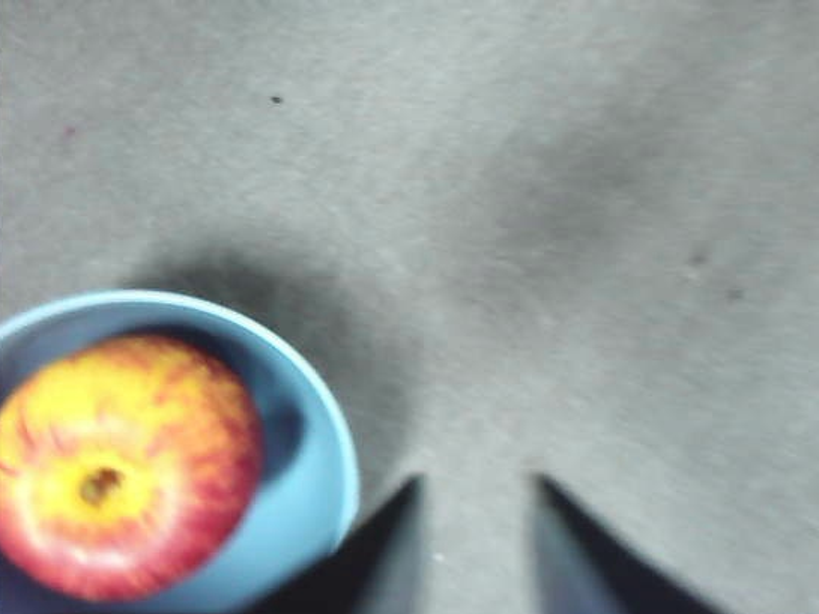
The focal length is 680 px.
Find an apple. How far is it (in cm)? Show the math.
Location: (129, 451)
Edges: (126, 337), (126, 599)
Size in pixels = 599 - 337 = 262 px
True size ≈ 7.3 cm
Distance = focal length × true size / size in pixels = 680 × 7.3 / 262 = 18.9 cm
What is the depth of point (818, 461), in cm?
31.6
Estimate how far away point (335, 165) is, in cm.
25.0
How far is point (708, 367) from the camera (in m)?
0.298
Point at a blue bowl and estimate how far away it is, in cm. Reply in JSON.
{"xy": [299, 517], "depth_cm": 23.7}
